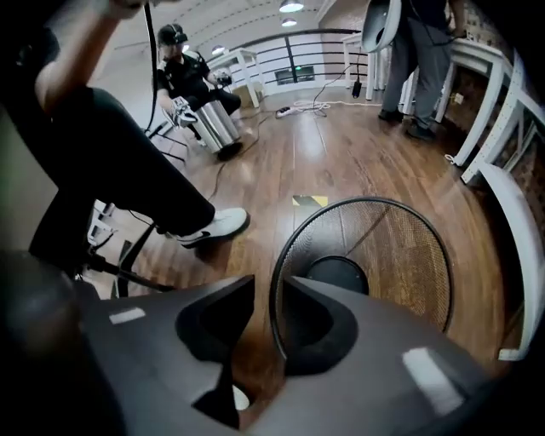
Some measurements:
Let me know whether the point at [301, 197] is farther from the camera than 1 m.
No
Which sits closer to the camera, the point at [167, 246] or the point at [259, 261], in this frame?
The point at [259, 261]
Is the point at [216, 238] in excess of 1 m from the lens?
No
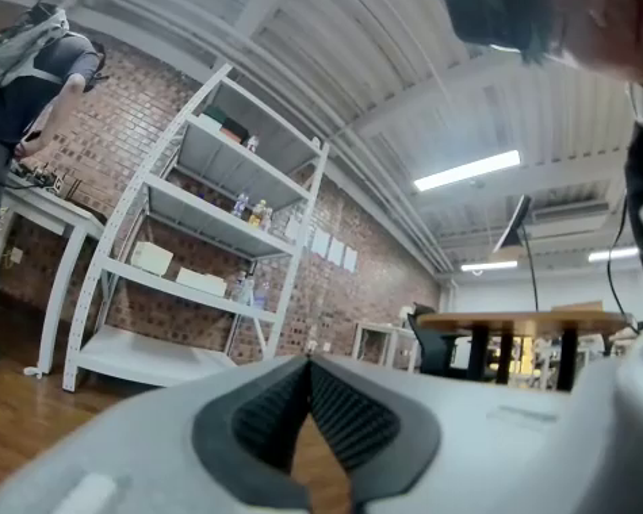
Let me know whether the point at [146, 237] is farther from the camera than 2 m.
No
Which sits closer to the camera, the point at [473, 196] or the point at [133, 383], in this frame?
The point at [133, 383]
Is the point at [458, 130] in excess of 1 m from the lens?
Yes
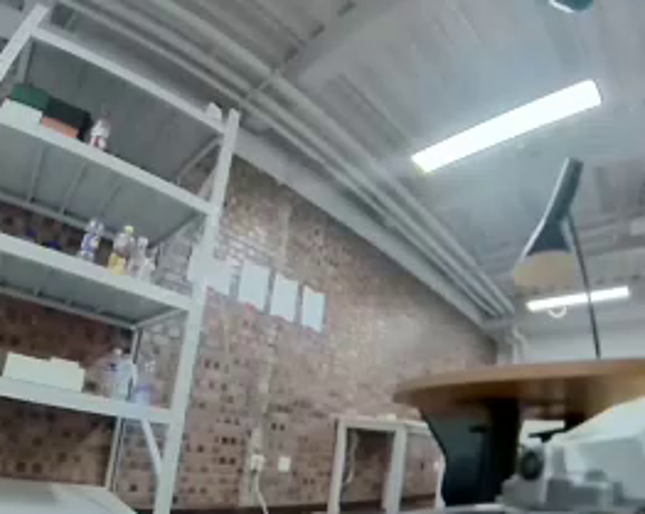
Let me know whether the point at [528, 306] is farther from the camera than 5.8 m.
No
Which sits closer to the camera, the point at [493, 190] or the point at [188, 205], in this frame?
The point at [188, 205]
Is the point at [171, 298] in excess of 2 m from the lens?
No
